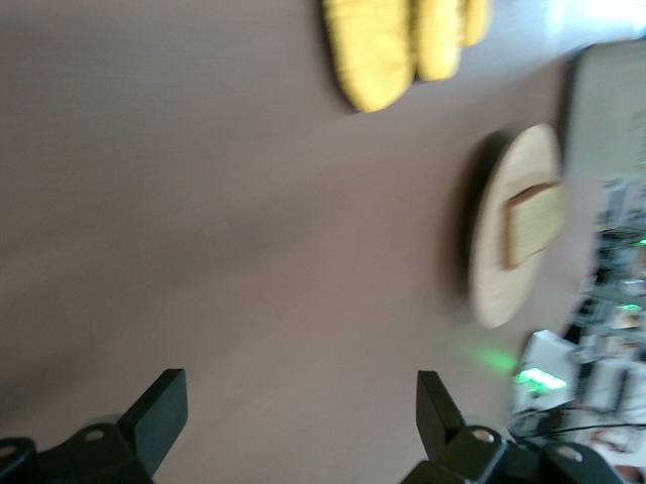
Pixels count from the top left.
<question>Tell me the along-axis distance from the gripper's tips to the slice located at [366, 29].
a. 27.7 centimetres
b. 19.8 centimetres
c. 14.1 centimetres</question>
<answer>c</answer>
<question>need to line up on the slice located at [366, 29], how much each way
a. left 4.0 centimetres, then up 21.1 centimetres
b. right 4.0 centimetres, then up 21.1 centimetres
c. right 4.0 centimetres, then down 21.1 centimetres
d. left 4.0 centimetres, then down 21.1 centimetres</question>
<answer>b</answer>
